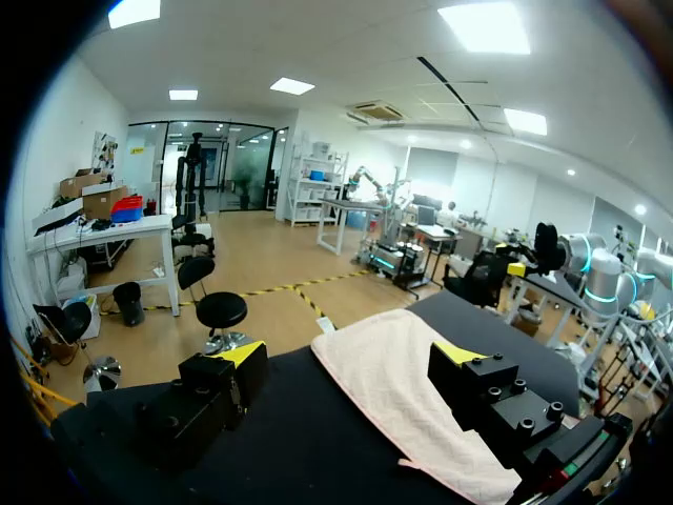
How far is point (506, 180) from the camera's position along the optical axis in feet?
10.233

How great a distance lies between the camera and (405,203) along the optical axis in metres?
2.841

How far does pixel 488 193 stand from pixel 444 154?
118.0cm

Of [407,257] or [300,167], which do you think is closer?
[407,257]

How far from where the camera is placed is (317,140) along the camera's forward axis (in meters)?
3.347

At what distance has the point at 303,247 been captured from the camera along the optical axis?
2919 mm

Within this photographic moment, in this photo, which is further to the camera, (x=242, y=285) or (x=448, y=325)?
(x=242, y=285)

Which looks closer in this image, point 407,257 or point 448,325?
point 448,325

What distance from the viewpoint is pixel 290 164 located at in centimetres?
331.8

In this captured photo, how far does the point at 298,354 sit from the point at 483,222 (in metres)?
3.772

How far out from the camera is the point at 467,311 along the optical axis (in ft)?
2.234

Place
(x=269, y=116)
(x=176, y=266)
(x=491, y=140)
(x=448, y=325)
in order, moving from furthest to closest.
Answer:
(x=269, y=116), (x=491, y=140), (x=176, y=266), (x=448, y=325)

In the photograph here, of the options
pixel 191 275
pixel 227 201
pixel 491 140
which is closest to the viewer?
pixel 191 275

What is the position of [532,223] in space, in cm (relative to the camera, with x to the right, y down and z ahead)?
(335.7, -65.3, 289.6)

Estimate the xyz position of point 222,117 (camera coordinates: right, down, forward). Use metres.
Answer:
(-2.178, -2.544, 2.924)

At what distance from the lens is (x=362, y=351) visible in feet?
1.473

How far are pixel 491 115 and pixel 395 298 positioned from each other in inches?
104.47

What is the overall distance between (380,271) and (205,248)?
2057mm

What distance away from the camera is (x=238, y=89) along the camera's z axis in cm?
221.9

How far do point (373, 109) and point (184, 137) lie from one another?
3282 mm

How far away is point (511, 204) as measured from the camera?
123.75 inches

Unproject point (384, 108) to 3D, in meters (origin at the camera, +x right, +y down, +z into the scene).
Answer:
(0.601, -2.295, 2.785)

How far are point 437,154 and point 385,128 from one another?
1.252 meters
